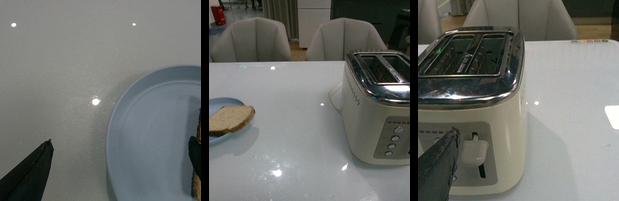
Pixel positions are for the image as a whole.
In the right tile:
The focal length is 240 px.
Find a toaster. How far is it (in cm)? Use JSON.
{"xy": [464, 105], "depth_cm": 24.7}
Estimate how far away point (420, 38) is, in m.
1.03
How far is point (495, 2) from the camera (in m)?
1.01
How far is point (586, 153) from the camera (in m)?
0.42
